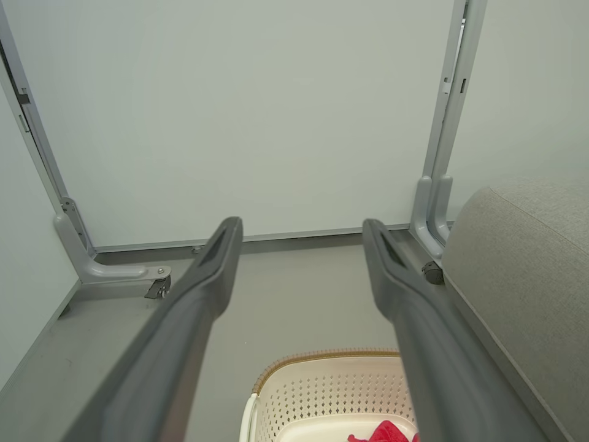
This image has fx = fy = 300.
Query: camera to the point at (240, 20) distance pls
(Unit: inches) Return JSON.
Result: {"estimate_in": 24.0}
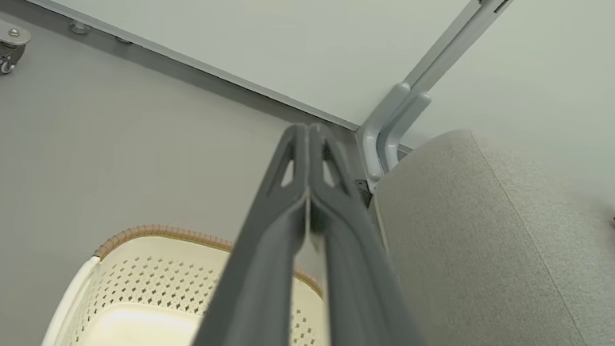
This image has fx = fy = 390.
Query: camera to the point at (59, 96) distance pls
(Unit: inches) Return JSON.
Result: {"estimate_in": 25.6}
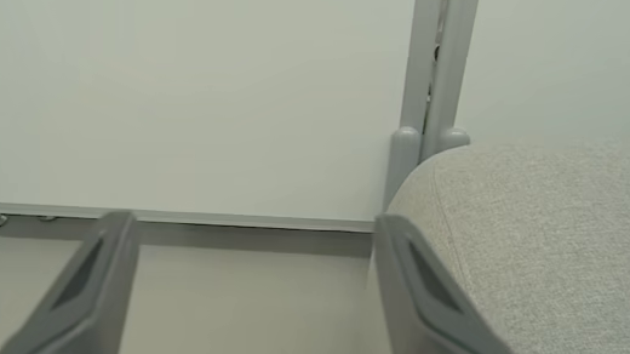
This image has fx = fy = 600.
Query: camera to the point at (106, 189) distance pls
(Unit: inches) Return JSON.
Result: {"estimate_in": 35.0}
